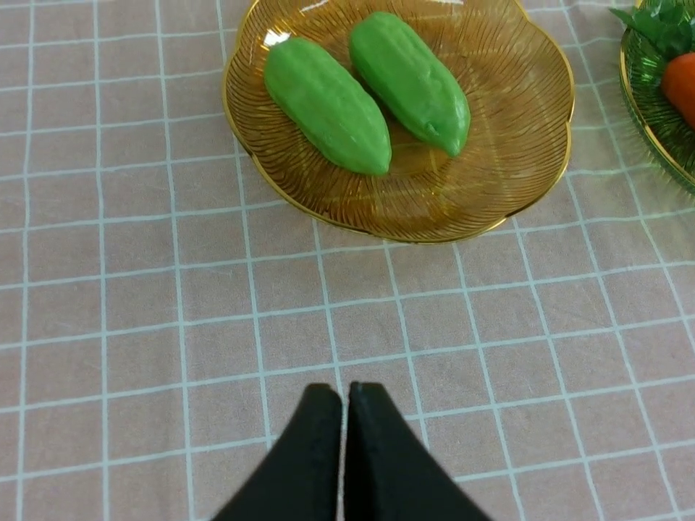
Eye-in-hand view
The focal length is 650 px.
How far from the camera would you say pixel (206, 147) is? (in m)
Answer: Approximately 0.465 m.
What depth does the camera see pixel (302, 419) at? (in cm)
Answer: Approximately 9.7 cm.
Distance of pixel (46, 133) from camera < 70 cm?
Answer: Yes.
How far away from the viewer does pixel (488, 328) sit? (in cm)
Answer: Approximately 43.2 cm.
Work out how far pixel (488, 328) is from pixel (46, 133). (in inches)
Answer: Approximately 13.2 in.
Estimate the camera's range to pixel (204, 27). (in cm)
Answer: Approximately 51.1 cm.
